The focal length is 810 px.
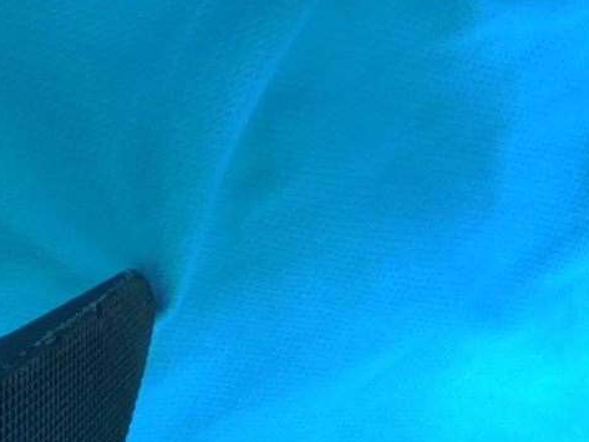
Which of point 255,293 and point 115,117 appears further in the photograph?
point 255,293

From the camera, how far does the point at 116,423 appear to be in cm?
13.5

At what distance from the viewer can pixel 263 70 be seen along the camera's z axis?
0.146 m

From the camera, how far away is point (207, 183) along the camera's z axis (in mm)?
155

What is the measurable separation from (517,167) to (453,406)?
68mm

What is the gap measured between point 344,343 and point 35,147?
80 millimetres

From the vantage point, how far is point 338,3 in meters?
0.145

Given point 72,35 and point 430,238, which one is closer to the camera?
point 72,35

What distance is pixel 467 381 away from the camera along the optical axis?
0.201m

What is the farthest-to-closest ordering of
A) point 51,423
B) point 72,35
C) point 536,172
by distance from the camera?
point 536,172, point 72,35, point 51,423

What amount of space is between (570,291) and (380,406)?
0.055 metres

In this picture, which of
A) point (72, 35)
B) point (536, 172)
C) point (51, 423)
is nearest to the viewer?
point (51, 423)

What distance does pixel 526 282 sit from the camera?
0.188 m

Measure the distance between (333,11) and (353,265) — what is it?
5.7cm

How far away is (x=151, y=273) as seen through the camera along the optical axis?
164mm

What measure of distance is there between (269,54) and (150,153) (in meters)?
0.028

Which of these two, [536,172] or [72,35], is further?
[536,172]

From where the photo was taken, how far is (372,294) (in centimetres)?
18.1

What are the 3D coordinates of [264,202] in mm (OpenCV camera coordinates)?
(-5, -4, 164)

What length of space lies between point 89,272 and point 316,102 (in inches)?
2.16

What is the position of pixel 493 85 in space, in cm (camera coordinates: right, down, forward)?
(4.1, -2.8, 16.0)

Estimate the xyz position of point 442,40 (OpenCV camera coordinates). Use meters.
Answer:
(0.029, -0.035, 0.152)

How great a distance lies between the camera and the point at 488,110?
16.3 cm
